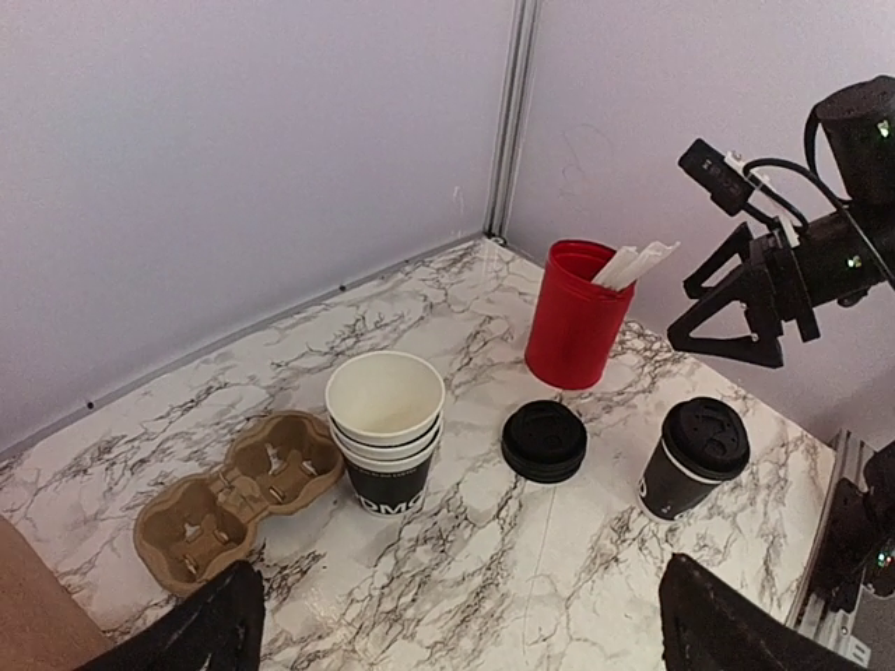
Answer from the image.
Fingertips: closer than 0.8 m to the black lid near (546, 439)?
Yes
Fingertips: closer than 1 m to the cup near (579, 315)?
Yes
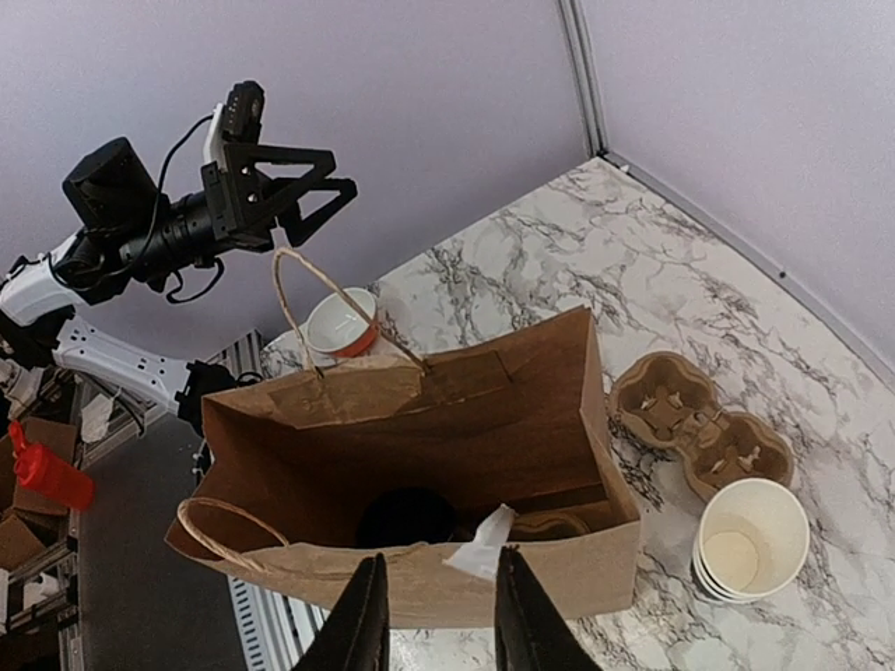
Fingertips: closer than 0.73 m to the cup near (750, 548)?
Yes
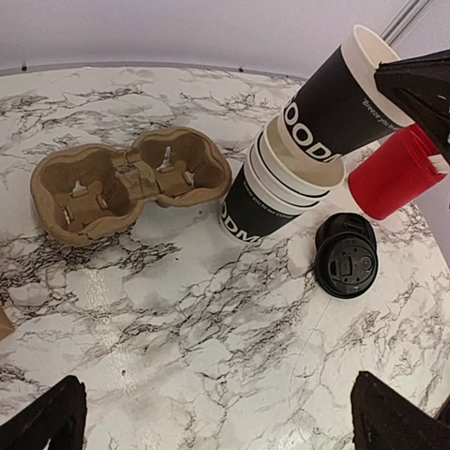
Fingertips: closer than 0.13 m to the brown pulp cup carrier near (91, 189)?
No
